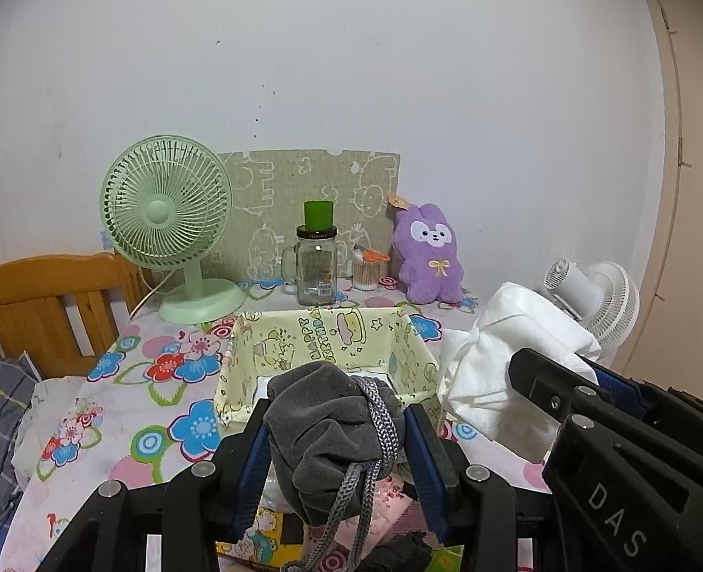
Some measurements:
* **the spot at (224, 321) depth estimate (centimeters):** 53.2
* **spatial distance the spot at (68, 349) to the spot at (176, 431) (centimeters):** 67.4
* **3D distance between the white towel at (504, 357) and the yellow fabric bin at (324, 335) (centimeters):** 26.1
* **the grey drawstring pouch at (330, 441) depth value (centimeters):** 9.1
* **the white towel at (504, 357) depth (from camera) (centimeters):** 13.6
